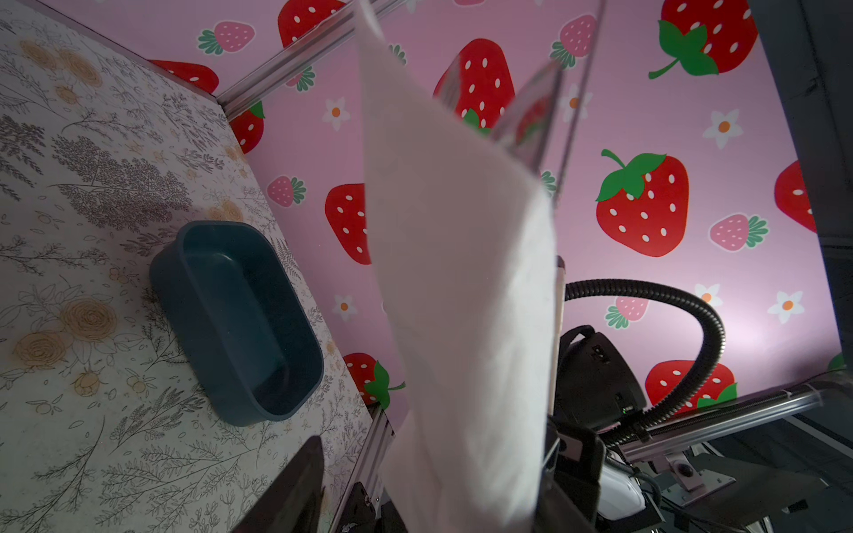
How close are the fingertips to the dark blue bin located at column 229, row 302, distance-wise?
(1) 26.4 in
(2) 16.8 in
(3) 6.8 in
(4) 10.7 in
2
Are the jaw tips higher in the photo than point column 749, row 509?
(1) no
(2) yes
2
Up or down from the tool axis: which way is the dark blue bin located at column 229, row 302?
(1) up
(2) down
2
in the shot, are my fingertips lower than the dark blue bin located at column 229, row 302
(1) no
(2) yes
2
